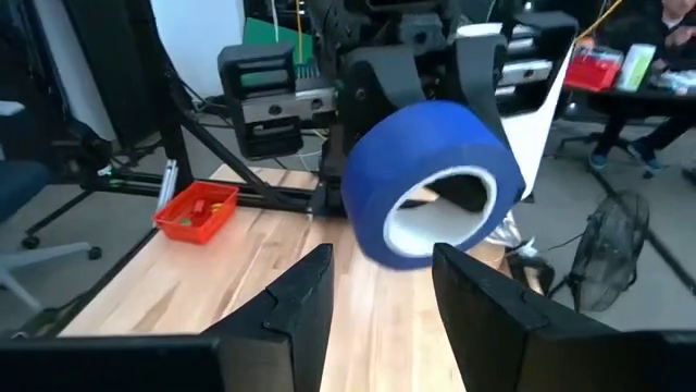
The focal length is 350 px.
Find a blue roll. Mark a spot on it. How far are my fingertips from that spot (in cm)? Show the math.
Where the fingertips would meet: at (388, 255), depth ≈ 10.9 cm
Blue roll: at (431, 143), depth ≈ 11.0 cm
Ahead = object depth - fingertip depth = 11.0 - 10.9 = 0.1 cm
Right of the fingertips ≈ 1.3 cm
Down from the fingertips ≈ -3.5 cm
Distance = sqrt(ahead^2 + right^2 + down^2) = sqrt(0.1^2 + 1.3^2 + (-3.5)^2) = 3.7 cm
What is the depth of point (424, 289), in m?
0.636
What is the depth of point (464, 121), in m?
0.120
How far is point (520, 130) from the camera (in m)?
0.513
